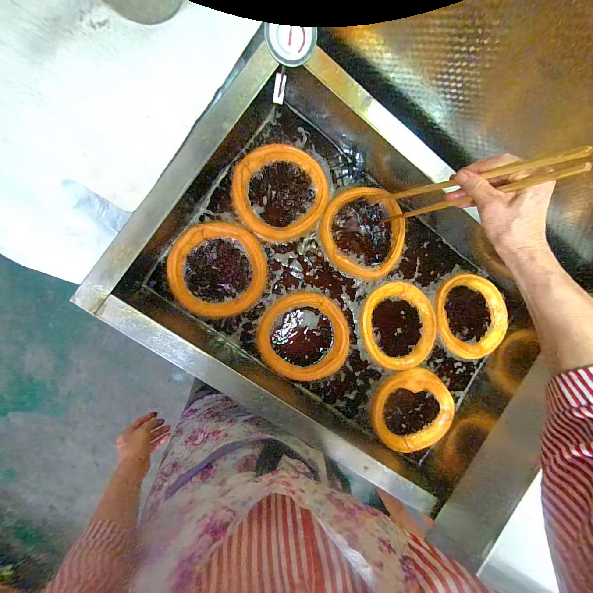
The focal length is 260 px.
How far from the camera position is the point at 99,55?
0.492 metres

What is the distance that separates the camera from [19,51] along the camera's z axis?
0.405m

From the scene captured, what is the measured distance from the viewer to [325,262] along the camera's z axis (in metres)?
0.569

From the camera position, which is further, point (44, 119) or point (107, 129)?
point (107, 129)

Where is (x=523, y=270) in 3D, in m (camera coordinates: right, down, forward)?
(0.253, -0.029, 0.290)

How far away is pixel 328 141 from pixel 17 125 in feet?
1.901

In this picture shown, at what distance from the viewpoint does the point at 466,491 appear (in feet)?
1.640

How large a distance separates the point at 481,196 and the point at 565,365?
0.199 metres

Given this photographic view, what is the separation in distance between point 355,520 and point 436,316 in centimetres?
49.2

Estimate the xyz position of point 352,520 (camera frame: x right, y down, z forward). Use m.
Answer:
(0.048, 0.192, 0.222)

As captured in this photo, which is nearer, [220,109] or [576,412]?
[576,412]

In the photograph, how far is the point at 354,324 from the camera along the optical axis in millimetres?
578

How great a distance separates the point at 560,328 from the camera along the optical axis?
0.872 ft

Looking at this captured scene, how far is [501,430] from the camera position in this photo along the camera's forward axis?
499mm

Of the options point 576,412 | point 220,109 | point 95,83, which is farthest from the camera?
point 95,83

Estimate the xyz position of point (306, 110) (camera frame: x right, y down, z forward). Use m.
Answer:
(0.020, -0.389, 0.551)

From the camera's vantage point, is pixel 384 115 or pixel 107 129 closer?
pixel 384 115

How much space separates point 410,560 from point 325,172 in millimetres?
587

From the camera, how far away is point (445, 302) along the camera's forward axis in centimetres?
61.5

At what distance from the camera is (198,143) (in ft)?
1.477

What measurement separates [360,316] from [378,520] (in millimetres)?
383

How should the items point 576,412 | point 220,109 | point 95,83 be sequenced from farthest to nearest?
point 95,83 > point 220,109 > point 576,412

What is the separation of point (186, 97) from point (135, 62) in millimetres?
159
